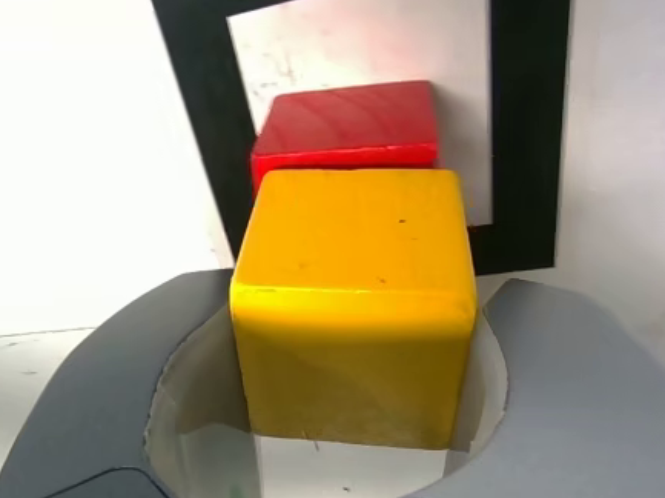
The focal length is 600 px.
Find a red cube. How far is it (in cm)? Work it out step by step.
Position in the image: (347, 122)
Endpoints: (253, 148), (438, 117)
Size in the image = √((438 - 253)² + (148 - 117)²) = 188 px
Actual size ≈ 4.2 cm
Depth = focal length × actual size / size in the image = 600 × 4.2 / 188 = 13.4 cm
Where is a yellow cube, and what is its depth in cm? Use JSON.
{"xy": [354, 306], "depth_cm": 9.6}
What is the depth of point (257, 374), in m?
0.11
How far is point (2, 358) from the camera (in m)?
0.25
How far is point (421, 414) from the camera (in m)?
0.11
